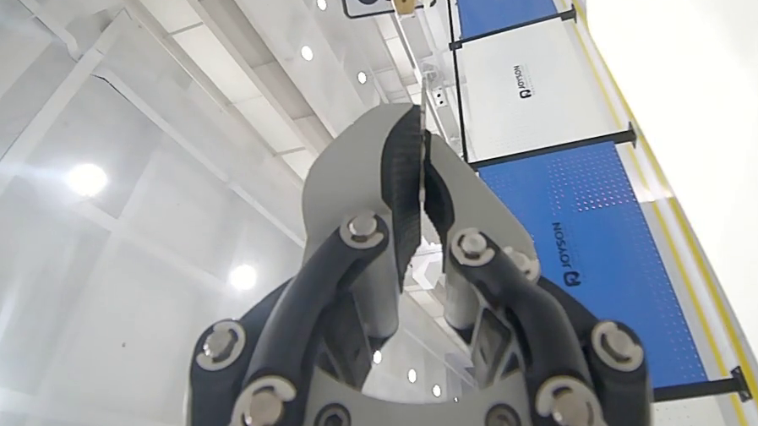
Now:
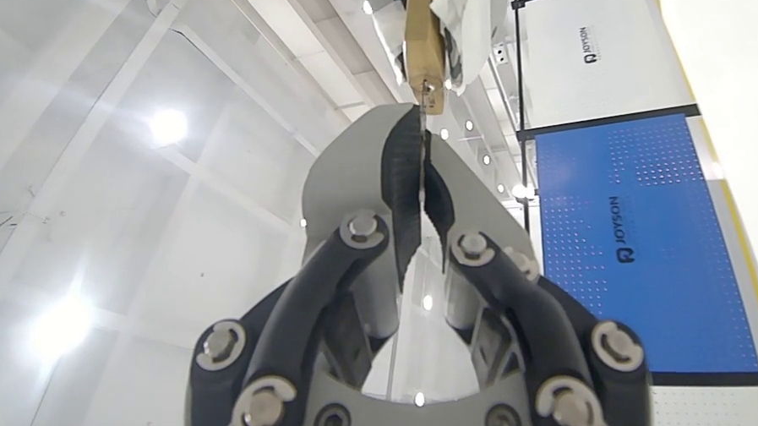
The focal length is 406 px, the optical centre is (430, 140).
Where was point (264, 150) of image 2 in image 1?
[196, 200]
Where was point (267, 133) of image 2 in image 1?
[199, 183]
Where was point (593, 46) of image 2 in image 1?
[527, 83]
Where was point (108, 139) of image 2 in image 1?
[18, 194]
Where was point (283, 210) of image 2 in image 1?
[216, 266]
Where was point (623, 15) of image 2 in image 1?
[551, 55]
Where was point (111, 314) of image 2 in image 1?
[17, 395]
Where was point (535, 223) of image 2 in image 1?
hidden
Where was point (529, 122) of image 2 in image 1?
[472, 158]
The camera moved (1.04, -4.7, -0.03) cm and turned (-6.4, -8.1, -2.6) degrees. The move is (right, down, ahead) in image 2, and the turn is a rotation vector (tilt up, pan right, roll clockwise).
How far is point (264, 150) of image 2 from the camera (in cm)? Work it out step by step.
Match in image 1: (196, 200)
Lens distortion: small
Without the rotation = (196, 200) rotated by (6.4, 8.1, 2.6) degrees = (267, 143)
Disparity in y = 143 - 150 = -7 px, too small to triangulate
Depth ~ 348.9 cm
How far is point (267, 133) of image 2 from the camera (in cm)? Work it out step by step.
Match in image 1: (199, 183)
Lens distortion: small
Without the rotation = (199, 183) rotated by (6.4, 8.1, 2.6) degrees = (270, 128)
Disparity in y = 128 - 133 = -5 px, too small to triangulate
Depth ~ 352.8 cm
